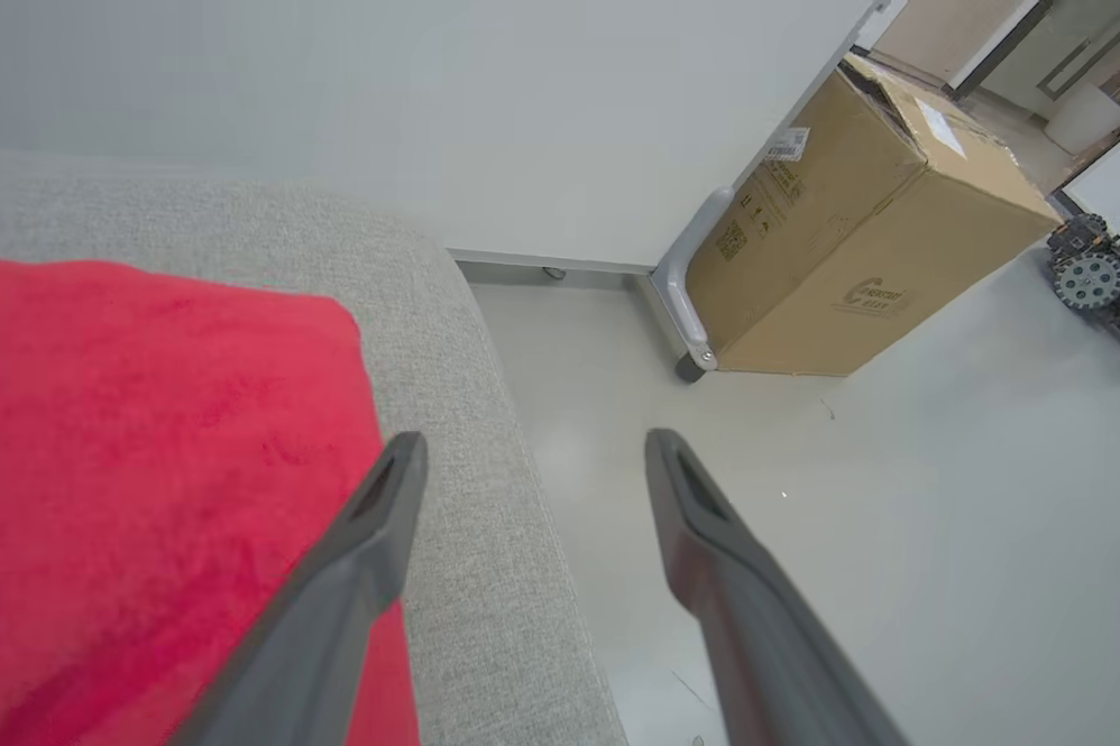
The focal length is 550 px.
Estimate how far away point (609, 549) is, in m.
0.637
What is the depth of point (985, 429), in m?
1.012
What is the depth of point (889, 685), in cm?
65.5
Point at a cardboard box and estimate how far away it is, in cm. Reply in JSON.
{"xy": [865, 228], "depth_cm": 66.9}
